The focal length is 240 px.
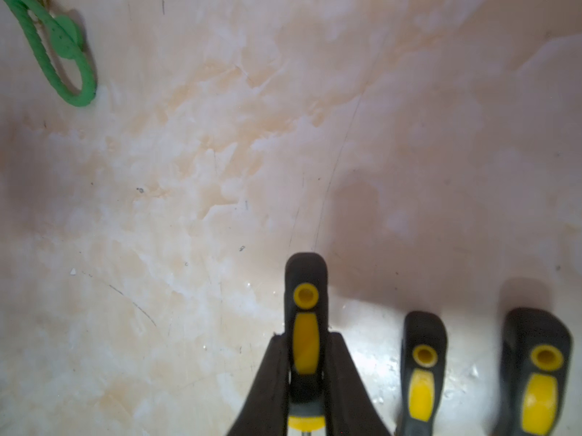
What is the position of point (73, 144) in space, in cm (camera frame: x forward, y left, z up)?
(17.7, 15.1, 4.8)

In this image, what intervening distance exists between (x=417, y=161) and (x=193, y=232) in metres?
0.122

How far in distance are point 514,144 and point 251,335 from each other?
0.144 meters

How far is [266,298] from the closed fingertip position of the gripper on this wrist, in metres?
0.042

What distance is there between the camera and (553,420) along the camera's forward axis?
0.255ft

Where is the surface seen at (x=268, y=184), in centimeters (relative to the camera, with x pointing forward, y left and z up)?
(12.3, 1.1, 1.6)

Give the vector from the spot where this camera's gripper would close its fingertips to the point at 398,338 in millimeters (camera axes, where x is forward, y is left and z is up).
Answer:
(11, -43, -1)

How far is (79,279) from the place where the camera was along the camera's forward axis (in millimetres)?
195

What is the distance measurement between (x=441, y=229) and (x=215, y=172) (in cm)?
11.2

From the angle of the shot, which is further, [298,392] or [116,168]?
[116,168]

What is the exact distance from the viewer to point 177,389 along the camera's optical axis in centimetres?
16.8

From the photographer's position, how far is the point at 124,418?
19.5 centimetres

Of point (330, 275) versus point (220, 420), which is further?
point (220, 420)

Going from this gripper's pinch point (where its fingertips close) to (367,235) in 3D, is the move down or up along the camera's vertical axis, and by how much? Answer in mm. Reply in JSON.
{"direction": "up", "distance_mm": 42}

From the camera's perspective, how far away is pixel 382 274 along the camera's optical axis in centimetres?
10.7

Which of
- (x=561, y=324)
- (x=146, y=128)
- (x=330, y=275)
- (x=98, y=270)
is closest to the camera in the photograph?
(x=561, y=324)

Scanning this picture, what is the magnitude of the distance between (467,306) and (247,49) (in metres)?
0.145

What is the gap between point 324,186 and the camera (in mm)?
112

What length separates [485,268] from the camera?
0.091 m

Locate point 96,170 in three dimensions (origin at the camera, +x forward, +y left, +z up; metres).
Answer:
(0.171, 0.131, 0.030)

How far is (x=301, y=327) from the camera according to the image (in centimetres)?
8.2

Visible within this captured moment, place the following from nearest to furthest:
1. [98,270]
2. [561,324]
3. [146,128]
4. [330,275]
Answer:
1. [561,324]
2. [330,275]
3. [146,128]
4. [98,270]

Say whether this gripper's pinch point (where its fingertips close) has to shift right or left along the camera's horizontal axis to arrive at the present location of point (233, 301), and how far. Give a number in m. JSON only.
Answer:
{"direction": "left", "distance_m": 0.038}

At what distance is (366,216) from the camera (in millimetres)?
106

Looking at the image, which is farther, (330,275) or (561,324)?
(330,275)

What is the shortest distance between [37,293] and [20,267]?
0.090ft

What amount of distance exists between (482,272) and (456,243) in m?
0.014
